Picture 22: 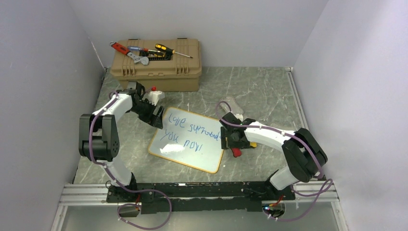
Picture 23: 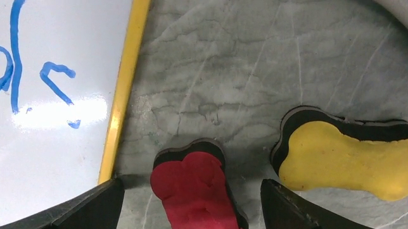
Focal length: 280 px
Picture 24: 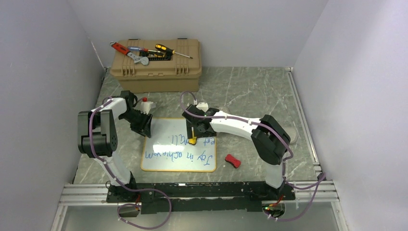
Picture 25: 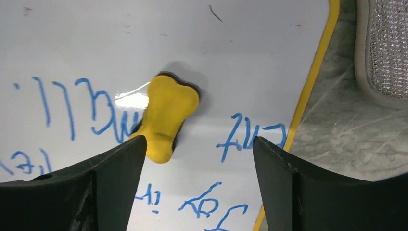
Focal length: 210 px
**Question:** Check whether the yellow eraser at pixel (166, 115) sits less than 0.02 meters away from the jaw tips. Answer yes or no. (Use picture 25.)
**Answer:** no

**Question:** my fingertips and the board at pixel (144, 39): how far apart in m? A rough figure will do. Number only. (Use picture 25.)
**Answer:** 0.08

